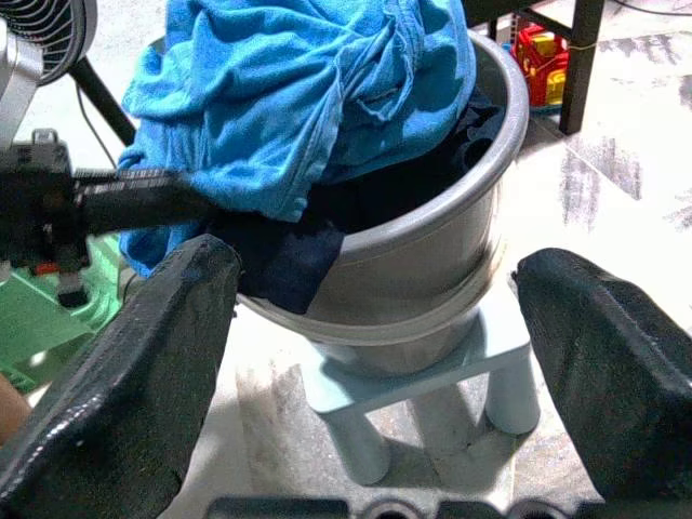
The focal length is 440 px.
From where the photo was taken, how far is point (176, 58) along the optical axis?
296 millimetres

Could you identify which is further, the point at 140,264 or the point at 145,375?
the point at 140,264

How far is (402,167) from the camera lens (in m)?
0.305

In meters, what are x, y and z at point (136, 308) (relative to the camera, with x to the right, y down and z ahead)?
(-0.033, 0.009, 0.069)

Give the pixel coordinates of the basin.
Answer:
(433, 249)

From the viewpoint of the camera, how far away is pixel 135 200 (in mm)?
250

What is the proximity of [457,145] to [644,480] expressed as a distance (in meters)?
0.272

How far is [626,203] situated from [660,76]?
459 mm

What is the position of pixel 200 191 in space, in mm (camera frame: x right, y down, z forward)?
(-89, -38, 265)

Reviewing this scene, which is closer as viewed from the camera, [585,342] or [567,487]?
[585,342]

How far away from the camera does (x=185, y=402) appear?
7.4cm

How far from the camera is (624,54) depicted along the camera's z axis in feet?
3.917

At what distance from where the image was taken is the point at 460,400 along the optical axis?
75.2cm

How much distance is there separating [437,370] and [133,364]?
50.1 cm

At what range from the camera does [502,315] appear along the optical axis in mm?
544

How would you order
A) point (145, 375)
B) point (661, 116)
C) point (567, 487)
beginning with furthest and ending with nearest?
point (661, 116), point (567, 487), point (145, 375)

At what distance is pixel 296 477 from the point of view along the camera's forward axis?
75.5 cm

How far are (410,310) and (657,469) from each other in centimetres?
29.3
